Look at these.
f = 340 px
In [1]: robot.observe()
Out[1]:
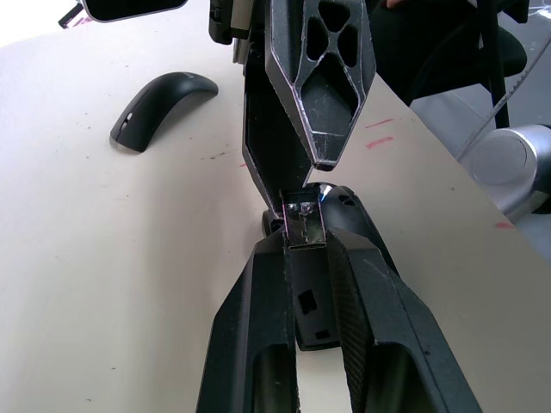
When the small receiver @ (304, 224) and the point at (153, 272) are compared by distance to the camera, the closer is the small receiver @ (304, 224).
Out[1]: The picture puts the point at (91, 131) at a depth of 0.34 meters.
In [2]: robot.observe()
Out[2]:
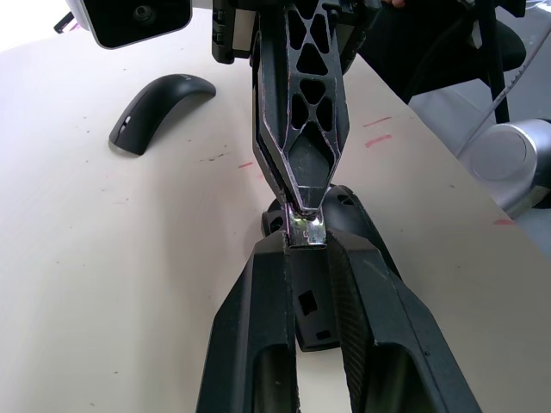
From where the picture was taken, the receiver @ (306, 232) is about 0.10 meters away.
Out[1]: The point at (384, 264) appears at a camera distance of 0.07 meters.
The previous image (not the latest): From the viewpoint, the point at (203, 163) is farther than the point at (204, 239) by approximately 0.05 meters.
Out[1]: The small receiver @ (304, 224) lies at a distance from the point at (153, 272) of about 0.14 meters.
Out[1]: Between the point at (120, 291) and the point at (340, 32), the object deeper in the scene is the point at (120, 291).
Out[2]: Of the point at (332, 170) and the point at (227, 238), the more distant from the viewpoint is the point at (227, 238).
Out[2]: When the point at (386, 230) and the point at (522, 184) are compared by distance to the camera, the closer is the point at (386, 230).
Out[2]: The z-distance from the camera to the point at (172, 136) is 0.31 meters.
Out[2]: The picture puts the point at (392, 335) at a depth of 0.06 meters.
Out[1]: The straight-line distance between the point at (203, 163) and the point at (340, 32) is 0.20 meters.
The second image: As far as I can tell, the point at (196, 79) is 0.33 meters from the camera.
